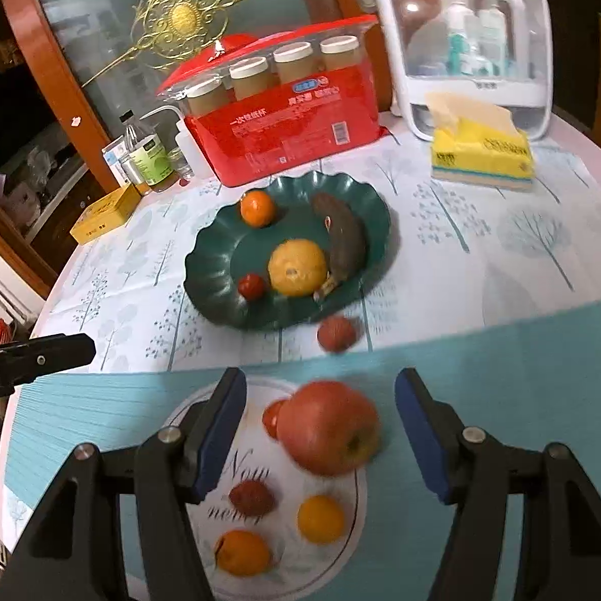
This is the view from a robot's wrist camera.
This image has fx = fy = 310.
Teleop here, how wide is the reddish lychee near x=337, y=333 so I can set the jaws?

1.2 inches.

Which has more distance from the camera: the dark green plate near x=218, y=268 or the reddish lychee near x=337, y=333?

The dark green plate.

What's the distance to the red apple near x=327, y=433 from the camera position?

6.4 inches.

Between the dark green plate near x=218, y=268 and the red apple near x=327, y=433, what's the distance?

9.9 inches.

